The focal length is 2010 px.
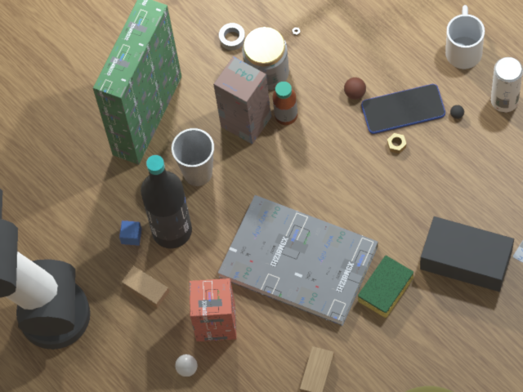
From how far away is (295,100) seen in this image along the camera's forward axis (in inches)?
148.59

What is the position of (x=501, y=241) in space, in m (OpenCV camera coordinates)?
(0.437, 0.083, 3.652)

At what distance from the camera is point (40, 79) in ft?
12.828

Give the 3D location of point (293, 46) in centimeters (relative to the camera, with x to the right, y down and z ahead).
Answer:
(6.3, -29.0, 390.7)

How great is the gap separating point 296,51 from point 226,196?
33.2 cm

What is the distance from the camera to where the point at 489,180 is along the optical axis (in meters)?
3.769

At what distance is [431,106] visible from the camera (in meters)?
3.829

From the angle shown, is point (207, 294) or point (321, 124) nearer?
point (207, 294)

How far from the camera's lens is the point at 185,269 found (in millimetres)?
3731

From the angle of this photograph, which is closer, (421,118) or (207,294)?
(207,294)

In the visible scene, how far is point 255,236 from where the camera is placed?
372.4cm

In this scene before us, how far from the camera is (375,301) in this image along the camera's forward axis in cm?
365.1

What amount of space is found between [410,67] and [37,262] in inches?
32.63

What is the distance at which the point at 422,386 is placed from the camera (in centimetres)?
359.8

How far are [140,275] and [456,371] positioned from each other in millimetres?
607

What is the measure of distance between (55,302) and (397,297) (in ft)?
2.036

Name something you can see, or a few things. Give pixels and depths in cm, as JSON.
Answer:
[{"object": "box", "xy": [243, 100], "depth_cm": 366.4}]
